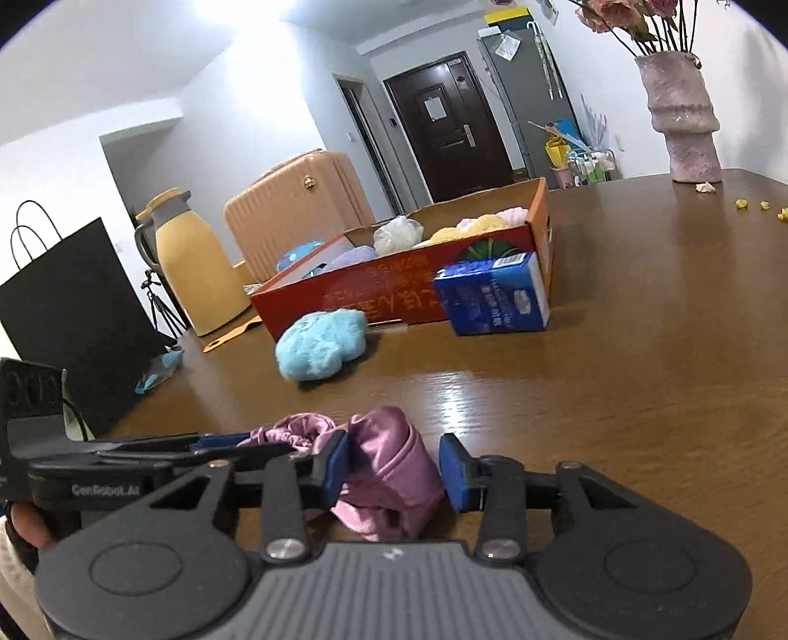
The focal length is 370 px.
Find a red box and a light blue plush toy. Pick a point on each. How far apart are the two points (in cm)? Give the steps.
Red box: pixel (389, 287), depth ≈ 32.0 cm
Light blue plush toy: pixel (313, 349), depth ≈ 30.4 cm
Gap across the image ≈ 8.4 cm
Depth gap = 32.0 - 30.4 = 1.6 cm
Total distance = sqrt(gap across the image^2 + depth gap^2) = sqrt(8.4^2 + 1.6^2) = 8.6 cm
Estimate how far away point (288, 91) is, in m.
2.35
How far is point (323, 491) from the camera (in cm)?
9.2
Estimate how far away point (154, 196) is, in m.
3.25
